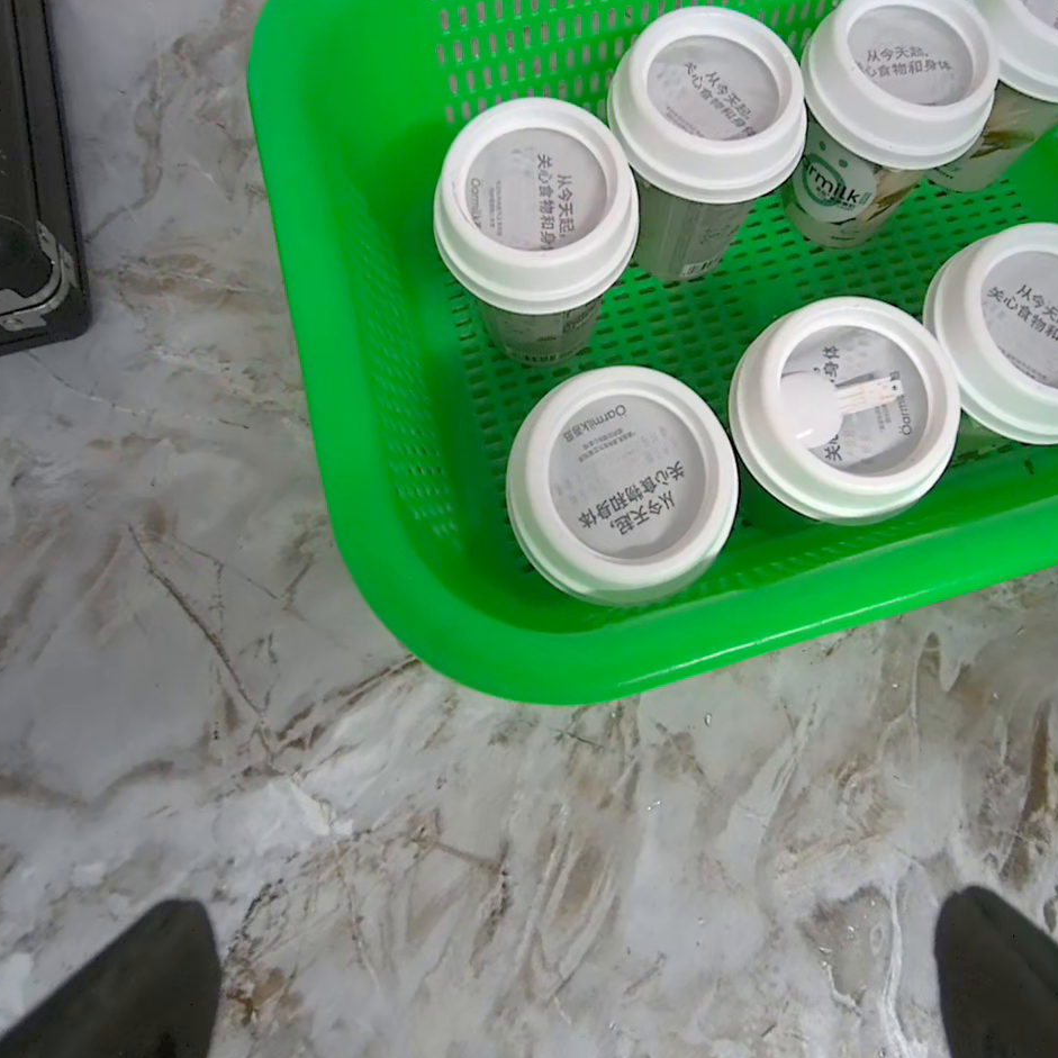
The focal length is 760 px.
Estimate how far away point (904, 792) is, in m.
0.28
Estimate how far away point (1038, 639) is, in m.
0.30
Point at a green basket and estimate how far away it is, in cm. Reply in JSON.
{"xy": [469, 0], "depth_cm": 28.2}
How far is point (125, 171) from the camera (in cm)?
34.1
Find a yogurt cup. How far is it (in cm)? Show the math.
Pixel: (536, 197)
Edges: (476, 119), (600, 307)
Apparent span = sqrt((600 - 476)**2 + (307 - 119)**2) = 225 px
Actual span ~ 7.2 cm
Distance from the camera = focal length * actual span / apparent span = 760 * 7.2 / 225 = 24.3 cm
